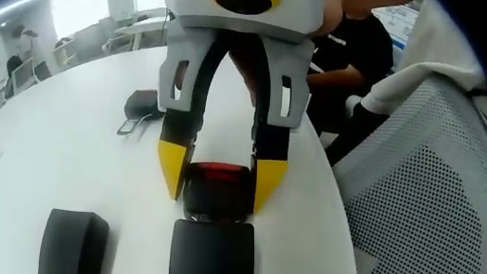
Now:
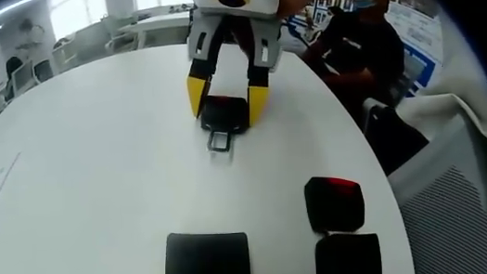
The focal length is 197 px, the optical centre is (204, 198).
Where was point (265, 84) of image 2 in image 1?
moved
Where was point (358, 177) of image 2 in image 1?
hidden
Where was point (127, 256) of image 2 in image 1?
[43, 224]
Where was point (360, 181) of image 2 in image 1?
hidden
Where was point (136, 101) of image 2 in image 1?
[88, 104]
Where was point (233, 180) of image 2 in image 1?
[127, 167]
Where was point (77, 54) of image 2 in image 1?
[76, 54]
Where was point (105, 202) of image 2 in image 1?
[41, 185]
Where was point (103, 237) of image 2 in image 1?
[34, 210]
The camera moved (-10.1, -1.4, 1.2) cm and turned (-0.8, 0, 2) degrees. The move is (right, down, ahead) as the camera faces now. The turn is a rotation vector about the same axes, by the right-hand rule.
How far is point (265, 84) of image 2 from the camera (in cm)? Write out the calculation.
Match in image 1: it moved, so can't triangulate
Depth ~ 17.5 cm
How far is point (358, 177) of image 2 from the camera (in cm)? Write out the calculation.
Match in image 1: hidden, so can't triangulate
Depth ~ 17.3 cm
